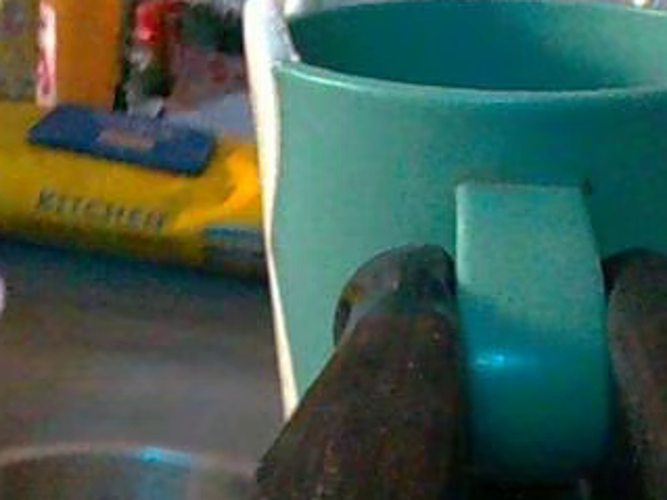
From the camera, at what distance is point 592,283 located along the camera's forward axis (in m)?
0.080

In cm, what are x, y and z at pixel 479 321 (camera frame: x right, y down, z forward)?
(1.4, 0.7, 7.7)

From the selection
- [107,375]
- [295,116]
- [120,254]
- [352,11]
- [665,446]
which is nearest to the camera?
[665,446]

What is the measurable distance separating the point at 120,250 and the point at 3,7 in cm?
34.2

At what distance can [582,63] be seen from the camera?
177 millimetres

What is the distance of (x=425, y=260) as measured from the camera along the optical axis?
3.50 inches

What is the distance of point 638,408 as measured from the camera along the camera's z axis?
0.213 ft

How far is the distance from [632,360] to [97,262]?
41.6 centimetres

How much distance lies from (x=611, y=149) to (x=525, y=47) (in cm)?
8.9

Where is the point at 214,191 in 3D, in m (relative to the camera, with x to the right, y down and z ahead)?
(-0.060, -0.030, 0.441)

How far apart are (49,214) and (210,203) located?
7.6 cm

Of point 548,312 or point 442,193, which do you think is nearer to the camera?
point 548,312

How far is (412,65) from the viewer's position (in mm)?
184

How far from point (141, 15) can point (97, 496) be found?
431 millimetres

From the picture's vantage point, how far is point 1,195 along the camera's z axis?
1.392 feet

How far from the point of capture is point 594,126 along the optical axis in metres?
0.097

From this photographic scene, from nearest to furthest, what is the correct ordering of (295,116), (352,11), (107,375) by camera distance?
1. (295,116)
2. (352,11)
3. (107,375)

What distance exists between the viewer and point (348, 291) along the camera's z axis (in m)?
0.090

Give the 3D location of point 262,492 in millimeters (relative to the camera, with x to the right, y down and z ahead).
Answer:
(-5, 18, 63)

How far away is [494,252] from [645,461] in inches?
1.15

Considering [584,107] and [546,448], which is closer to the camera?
[546,448]

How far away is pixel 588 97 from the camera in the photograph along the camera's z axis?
0.316 feet

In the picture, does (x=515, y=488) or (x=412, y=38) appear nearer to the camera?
(x=515, y=488)
